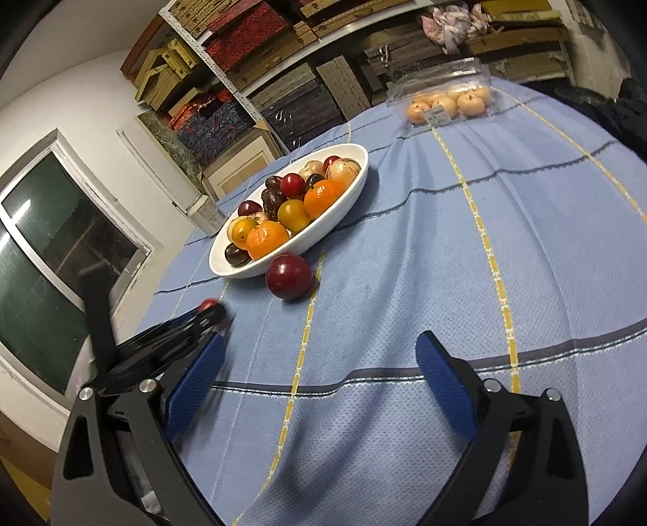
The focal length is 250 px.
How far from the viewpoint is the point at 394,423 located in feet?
0.372

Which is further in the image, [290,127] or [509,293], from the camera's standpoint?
[290,127]

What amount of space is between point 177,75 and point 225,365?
1.757 m

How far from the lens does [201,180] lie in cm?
150.3

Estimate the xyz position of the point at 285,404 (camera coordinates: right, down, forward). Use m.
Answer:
(-0.025, 0.100, 0.161)

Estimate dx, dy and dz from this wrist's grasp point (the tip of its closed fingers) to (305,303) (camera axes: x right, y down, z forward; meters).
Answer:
(-0.013, -0.004, 0.089)

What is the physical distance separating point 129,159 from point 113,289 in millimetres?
816

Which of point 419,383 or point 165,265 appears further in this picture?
point 165,265

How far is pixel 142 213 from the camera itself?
1217 millimetres

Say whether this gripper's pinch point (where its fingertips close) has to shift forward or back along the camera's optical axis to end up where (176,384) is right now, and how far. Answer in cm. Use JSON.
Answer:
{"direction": "back", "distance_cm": 6.0}

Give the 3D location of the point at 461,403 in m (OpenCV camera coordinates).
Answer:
(0.050, 0.048, 0.067)

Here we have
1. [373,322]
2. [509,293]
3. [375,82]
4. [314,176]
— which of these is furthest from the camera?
[375,82]

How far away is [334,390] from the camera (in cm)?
14.8

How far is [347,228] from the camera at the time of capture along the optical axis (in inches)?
10.03

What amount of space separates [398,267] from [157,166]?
1717mm

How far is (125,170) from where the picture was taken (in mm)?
1109

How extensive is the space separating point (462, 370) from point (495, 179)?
0.619 ft

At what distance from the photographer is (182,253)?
582 mm

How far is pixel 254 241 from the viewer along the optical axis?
0.251 m

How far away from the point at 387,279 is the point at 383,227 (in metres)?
0.061

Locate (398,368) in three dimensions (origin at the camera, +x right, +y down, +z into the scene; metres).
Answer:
(0.046, 0.060, 0.133)

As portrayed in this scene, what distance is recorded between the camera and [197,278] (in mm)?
417

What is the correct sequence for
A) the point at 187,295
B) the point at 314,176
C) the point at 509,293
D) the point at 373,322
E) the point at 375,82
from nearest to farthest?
the point at 509,293 < the point at 373,322 < the point at 314,176 < the point at 187,295 < the point at 375,82

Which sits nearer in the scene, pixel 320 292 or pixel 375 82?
pixel 320 292

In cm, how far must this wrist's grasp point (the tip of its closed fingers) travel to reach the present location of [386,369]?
4.4

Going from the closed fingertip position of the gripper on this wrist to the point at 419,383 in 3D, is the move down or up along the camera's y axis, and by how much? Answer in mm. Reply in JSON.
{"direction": "down", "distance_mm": 30}

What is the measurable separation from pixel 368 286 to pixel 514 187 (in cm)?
15.8
